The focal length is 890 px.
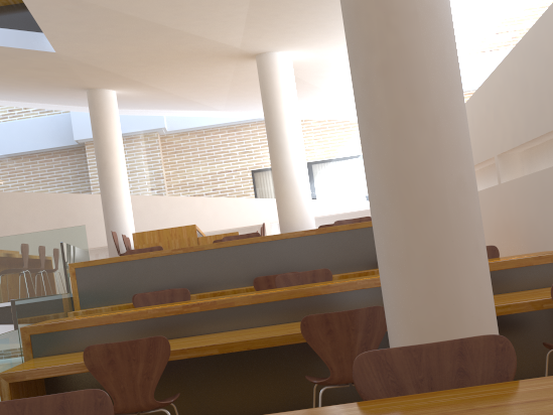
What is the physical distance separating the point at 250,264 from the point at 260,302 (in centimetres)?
285

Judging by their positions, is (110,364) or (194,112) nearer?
(110,364)

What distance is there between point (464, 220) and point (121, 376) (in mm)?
1614

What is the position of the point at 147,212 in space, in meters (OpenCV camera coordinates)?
(-2.14, 0.08, 14.75)

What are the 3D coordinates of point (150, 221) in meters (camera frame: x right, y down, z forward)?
(-2.09, 0.23, 14.74)

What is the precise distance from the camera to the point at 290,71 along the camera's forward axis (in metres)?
10.8

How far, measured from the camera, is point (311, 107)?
1455cm

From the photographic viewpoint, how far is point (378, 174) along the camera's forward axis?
11.7 feet

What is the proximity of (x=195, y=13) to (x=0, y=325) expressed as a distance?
4.28m

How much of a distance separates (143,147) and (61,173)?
145cm

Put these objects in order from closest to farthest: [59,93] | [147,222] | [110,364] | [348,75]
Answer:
1. [110,364]
2. [348,75]
3. [59,93]
4. [147,222]

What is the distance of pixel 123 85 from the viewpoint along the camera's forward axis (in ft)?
41.3

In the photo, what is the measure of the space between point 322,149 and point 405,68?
11.7 metres

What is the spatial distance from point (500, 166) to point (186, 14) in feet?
10.9

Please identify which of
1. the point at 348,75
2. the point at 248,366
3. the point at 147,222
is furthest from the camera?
the point at 147,222

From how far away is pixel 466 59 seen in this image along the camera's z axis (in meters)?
9.31

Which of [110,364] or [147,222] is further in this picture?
[147,222]

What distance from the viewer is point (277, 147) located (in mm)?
10688

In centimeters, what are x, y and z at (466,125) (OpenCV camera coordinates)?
(74, -32, 359)

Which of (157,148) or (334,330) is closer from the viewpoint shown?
(334,330)

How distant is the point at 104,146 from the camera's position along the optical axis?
42.4 feet

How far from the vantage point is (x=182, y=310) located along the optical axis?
4897 millimetres

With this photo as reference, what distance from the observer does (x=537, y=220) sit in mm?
7447
